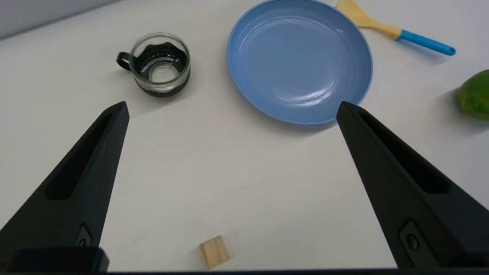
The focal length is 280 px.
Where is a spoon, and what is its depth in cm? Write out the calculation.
Position in the image: (394, 30)
Endpoints: (336, 4), (439, 53)
Apparent size = √((439 − 336)² + (53 − 4)²) = 114 px
Real size ≈ 17.0 cm
Distance from the camera = focal length × real size ÷ apparent size = 280 × 17.0 ÷ 114 = 41.8 cm
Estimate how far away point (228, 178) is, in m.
0.352
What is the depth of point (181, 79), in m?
0.354
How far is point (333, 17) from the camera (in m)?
0.413
